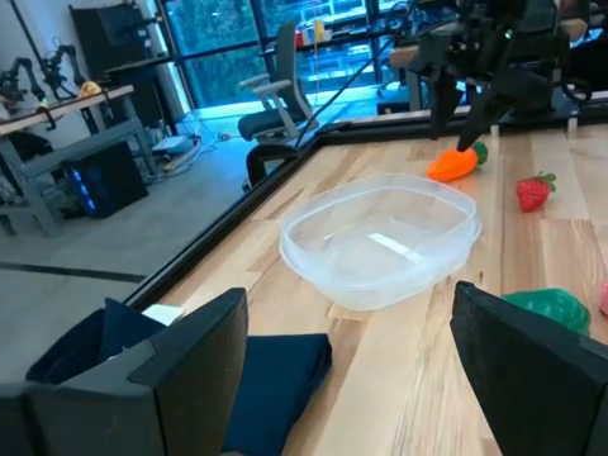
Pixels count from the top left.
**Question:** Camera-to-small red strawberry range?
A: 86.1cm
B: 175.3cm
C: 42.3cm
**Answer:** C: 42.3cm

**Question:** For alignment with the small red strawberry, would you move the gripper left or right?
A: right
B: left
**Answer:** A: right

